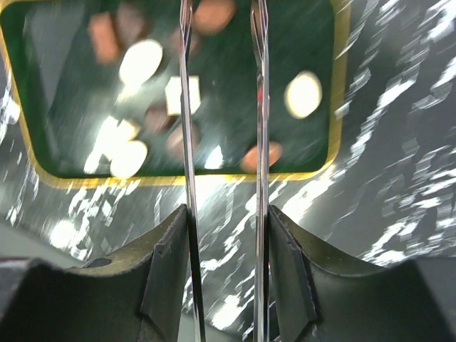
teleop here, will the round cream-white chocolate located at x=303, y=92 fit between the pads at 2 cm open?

No.

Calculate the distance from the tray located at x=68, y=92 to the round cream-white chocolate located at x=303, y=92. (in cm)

About 23.9 cm, straight-line.

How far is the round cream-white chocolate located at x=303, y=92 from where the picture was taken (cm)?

That's 27.5 cm.

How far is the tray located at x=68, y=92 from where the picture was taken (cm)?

The camera is 28.6 cm from the tray located at x=68, y=92.

